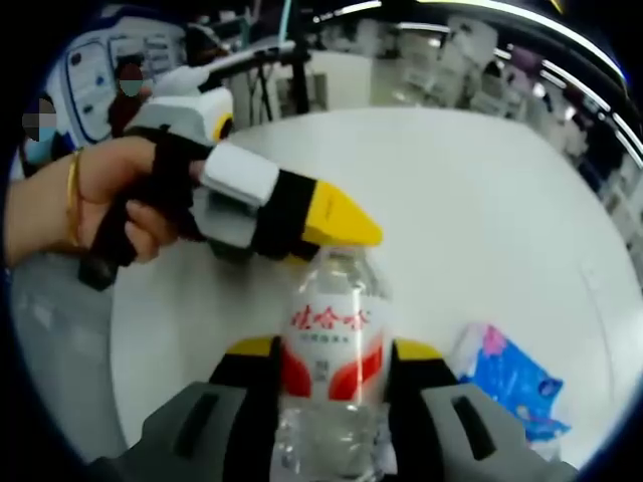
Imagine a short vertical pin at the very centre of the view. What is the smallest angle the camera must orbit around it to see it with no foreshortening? 53 degrees
